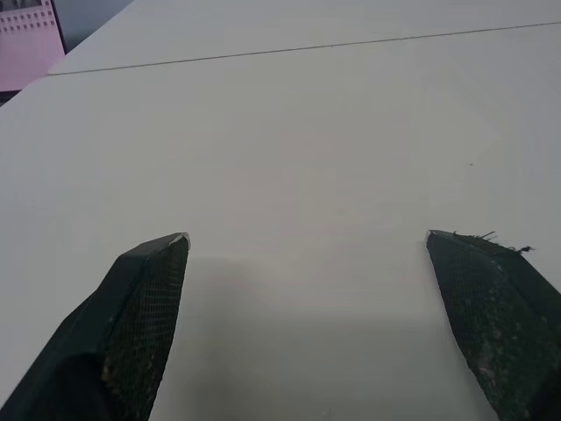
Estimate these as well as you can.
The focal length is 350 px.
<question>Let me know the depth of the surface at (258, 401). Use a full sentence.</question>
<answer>The camera is separated from the surface at (258, 401) by 83 mm.</answer>
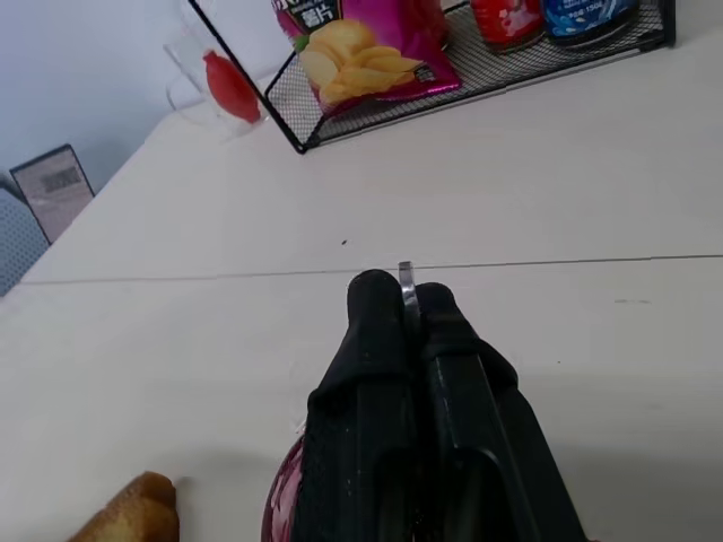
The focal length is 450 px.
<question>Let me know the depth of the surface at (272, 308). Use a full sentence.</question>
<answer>The camera is separated from the surface at (272, 308) by 303 mm.</answer>
